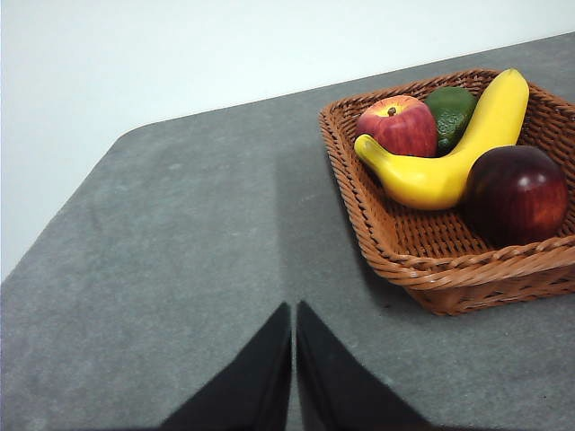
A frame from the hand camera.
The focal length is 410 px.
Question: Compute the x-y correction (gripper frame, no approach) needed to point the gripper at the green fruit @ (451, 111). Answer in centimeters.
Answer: The sideways and vertical offset from the gripper's axis to the green fruit @ (451, 111) is 14.2 centimeters to the right and 2.9 centimeters up.

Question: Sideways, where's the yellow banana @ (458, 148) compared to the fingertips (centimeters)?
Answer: My estimate is 12.8 centimeters to the right.

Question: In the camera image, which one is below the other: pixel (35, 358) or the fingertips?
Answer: Pixel (35, 358) appears below the fingertips in the camera image.

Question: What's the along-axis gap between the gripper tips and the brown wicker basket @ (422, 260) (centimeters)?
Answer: Something like 8.2 centimeters.

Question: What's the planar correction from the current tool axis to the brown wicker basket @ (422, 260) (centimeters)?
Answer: Go 6.4 centimeters to the right and 2.3 centimeters down.

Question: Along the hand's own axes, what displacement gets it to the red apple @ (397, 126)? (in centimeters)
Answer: The TCP reaches the red apple @ (397, 126) after a tool-frame translation of 8.3 centimeters to the right, 2.3 centimeters up and 23.1 centimeters forward.

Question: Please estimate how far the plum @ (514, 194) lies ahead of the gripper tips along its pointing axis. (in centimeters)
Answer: 13.3 centimeters in the pointing direction.

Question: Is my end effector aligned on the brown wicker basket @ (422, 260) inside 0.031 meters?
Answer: nope

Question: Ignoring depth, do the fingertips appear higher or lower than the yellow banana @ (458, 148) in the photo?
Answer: In the photo, the fingertips appear lower than the yellow banana @ (458, 148).

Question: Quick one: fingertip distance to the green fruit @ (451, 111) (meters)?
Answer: That's about 0.314 meters.

